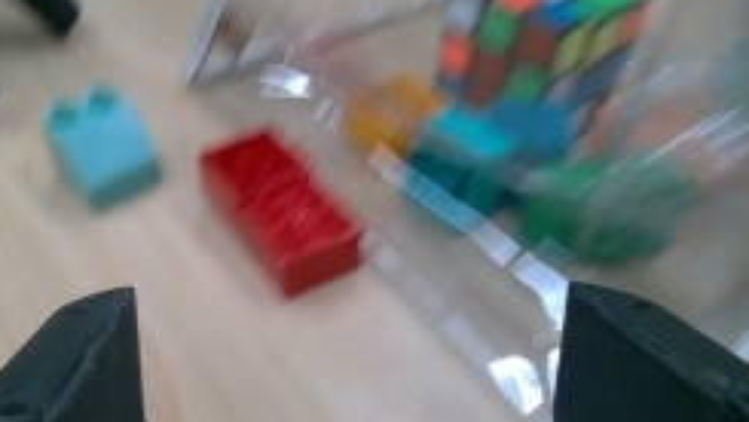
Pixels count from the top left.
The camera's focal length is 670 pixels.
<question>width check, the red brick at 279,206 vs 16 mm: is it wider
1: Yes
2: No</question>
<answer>1</answer>
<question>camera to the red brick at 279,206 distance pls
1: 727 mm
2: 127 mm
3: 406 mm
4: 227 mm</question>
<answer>4</answer>
